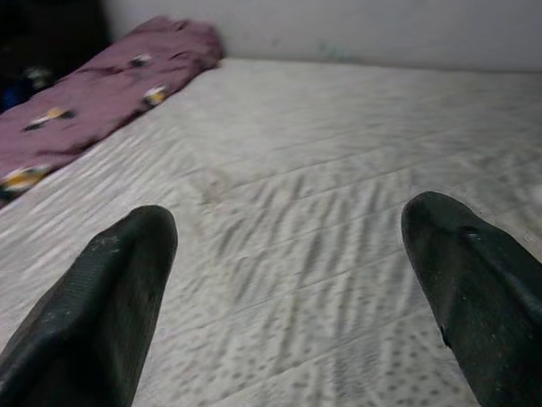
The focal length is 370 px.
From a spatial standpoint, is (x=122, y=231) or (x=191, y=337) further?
(x=191, y=337)

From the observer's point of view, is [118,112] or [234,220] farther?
[118,112]

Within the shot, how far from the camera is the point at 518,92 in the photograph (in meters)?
1.02

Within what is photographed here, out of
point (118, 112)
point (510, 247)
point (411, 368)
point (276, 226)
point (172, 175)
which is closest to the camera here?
point (510, 247)

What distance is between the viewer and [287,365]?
43.2 centimetres

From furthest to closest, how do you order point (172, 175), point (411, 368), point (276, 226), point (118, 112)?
point (118, 112) → point (172, 175) → point (276, 226) → point (411, 368)

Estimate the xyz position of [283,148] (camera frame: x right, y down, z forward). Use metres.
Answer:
(0.029, -0.129, 0.847)

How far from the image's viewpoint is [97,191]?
0.75 meters

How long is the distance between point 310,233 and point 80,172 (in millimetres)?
552

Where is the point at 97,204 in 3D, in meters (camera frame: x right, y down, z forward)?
(-0.342, 0.002, 0.712)

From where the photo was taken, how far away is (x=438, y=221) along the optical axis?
0.08m

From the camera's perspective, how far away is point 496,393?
6.7 cm

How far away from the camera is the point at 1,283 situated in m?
0.56

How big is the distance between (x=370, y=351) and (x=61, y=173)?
750mm

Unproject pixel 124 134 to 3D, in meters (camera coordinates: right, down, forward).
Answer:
(-0.387, -0.182, 0.952)

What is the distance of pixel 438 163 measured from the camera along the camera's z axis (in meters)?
0.77

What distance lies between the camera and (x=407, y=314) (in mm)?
482

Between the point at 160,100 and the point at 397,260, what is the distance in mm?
875

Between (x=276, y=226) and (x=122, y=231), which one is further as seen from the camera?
(x=276, y=226)

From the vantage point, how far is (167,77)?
1.21 m

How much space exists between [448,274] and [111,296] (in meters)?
0.07

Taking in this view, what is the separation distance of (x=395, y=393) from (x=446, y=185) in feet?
1.43

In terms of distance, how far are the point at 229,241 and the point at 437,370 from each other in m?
0.35
